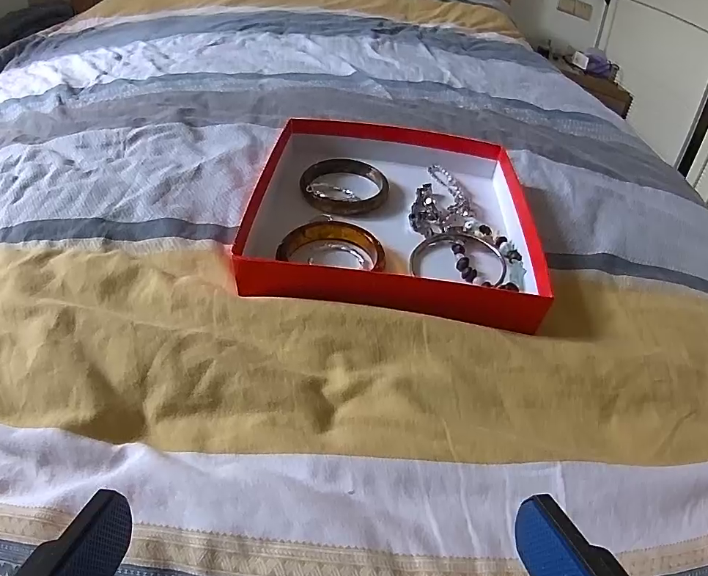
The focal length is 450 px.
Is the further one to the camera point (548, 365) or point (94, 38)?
point (94, 38)

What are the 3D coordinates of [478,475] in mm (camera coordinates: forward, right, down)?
(209, 64, 92)

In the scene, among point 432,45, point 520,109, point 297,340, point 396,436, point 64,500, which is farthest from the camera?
point 432,45

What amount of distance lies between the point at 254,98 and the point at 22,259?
0.37 metres

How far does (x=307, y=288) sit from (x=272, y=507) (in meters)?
0.14

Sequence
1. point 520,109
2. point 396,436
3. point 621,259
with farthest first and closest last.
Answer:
point 520,109, point 621,259, point 396,436

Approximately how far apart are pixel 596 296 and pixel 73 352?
1.221 feet

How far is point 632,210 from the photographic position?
1.442 ft

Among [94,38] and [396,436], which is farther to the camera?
[94,38]

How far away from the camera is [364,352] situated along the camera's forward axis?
26.0 cm

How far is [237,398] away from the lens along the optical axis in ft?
0.76

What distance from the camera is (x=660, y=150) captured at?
1357mm

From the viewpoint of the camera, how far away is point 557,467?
0.21 metres

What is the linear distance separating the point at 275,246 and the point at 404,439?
0.559ft

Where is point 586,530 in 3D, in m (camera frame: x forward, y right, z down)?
(0.186, 0.124, 0.118)

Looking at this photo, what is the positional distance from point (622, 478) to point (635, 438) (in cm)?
3.8

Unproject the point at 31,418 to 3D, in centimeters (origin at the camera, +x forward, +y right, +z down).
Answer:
(20.1, -18.3, 6.7)

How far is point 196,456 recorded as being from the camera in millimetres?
206

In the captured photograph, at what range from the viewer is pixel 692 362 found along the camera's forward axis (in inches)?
11.15

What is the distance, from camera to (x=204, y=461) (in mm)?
203

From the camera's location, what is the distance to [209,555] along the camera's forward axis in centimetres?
16.0

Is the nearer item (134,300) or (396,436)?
(396,436)

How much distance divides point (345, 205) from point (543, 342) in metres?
0.18
